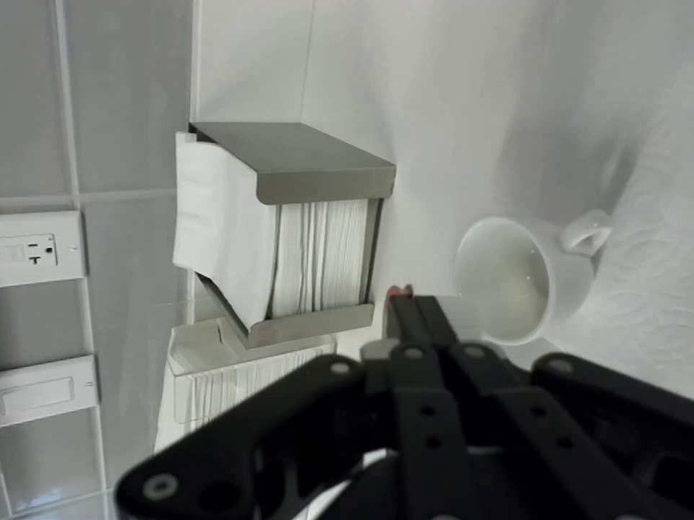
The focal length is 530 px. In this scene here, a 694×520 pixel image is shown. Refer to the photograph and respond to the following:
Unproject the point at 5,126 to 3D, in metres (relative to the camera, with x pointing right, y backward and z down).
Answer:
(-0.270, -0.407, -0.106)

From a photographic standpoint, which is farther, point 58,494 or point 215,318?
point 58,494

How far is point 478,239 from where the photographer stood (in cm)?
26.3

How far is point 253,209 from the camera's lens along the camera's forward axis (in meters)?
0.380

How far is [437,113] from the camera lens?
350 millimetres

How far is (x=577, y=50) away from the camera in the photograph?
26.1 centimetres

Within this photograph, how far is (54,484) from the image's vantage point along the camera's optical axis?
23.42 inches

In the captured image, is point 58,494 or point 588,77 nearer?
point 588,77

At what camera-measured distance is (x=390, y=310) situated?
16.3 centimetres

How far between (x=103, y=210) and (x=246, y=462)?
44.3 centimetres

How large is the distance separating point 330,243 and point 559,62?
19.6cm

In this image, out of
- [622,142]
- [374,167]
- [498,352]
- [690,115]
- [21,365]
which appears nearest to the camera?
[498,352]

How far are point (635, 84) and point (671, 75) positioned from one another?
0.015 meters

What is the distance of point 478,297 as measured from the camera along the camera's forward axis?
0.900 feet

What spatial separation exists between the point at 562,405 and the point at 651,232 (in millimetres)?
160

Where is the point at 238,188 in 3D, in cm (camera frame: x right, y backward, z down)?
(-8.3, -40.1, -5.4)

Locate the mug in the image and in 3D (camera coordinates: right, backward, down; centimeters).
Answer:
[570,278], at (9.9, -24.0, 0.8)

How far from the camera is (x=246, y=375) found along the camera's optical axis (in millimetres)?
480
